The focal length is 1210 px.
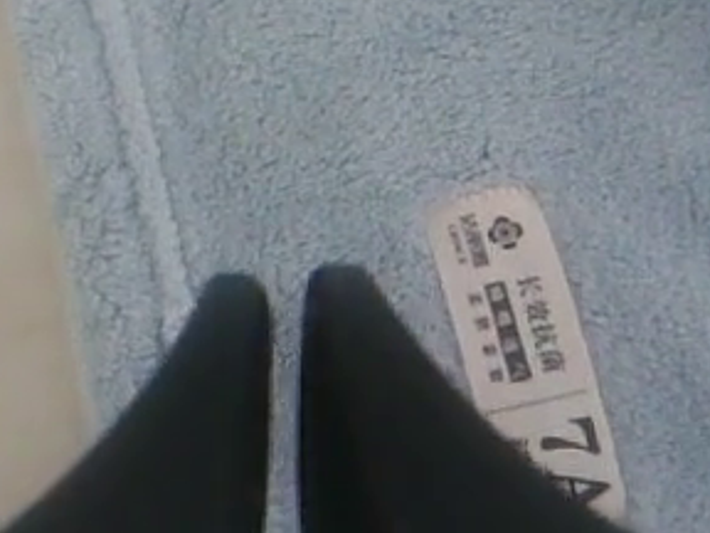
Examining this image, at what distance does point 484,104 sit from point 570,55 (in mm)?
18

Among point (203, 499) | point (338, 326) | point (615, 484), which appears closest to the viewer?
point (203, 499)

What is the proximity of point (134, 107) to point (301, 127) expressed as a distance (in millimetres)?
33

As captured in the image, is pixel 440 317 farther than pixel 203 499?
Yes

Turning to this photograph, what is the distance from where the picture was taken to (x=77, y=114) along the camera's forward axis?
0.23 m

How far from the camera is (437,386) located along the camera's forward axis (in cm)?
9.3

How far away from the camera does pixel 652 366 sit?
8.53 inches

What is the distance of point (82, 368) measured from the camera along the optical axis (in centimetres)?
22.8

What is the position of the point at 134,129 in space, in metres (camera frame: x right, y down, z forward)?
(-0.042, -0.026, 0.227)

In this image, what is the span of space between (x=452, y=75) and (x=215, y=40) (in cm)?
4.5

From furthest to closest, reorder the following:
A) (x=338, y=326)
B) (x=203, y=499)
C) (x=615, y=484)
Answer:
(x=615, y=484) → (x=338, y=326) → (x=203, y=499)

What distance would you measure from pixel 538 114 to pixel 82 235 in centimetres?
8.7

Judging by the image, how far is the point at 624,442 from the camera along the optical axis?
0.22 meters

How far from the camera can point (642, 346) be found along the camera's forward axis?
21.7 cm

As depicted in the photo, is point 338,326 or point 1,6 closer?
point 338,326

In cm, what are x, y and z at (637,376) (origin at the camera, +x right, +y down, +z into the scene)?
(4.8, 1.8, 21.7)

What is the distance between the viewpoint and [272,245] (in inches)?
8.74

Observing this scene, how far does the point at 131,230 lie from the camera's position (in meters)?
0.23

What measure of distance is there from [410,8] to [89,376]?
0.09 m

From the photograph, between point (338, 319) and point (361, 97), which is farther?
point (361, 97)

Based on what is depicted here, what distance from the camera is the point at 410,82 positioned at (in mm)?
223

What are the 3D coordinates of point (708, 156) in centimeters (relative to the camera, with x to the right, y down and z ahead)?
(6.3, -2.0, 22.0)

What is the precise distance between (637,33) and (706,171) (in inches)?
1.09
